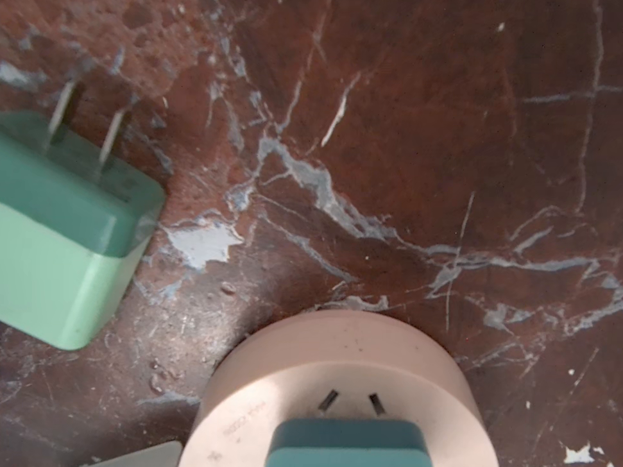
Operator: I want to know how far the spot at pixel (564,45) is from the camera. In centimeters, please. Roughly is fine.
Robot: Looks like 12 cm.
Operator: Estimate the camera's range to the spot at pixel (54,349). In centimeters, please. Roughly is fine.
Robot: Approximately 15 cm.
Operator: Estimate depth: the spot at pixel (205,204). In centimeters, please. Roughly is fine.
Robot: Looks like 13 cm.
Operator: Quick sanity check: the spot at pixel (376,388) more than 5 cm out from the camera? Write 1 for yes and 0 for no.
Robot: 1
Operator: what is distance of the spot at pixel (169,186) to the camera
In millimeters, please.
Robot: Close to 132 mm.
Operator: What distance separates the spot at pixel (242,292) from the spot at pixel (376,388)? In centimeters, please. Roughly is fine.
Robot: About 5 cm apart.
